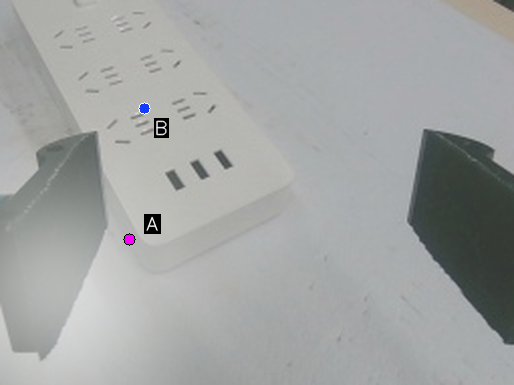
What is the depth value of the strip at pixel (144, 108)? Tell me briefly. The depth of the strip at pixel (144, 108) is 9.3 inches.
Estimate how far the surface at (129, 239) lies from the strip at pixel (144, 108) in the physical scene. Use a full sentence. The direct distance between the strip at pixel (144, 108) and the surface at (129, 239) works out to 2.9 inches.
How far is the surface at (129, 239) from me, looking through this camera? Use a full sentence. The distance between the lens and the surface at (129, 239) is 8.5 inches.
